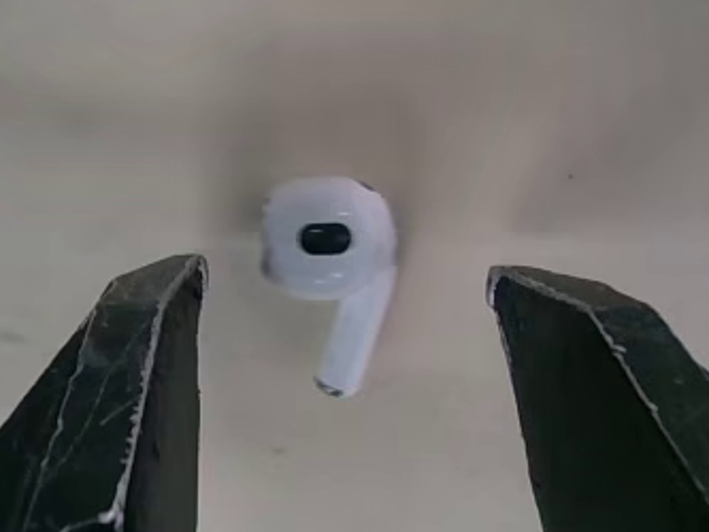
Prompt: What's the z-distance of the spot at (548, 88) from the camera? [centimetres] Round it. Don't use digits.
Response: ten centimetres

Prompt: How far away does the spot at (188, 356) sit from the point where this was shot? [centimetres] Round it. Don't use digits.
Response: nine centimetres

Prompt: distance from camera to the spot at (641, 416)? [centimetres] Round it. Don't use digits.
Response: seven centimetres

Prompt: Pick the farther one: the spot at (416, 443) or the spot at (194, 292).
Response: the spot at (416, 443)

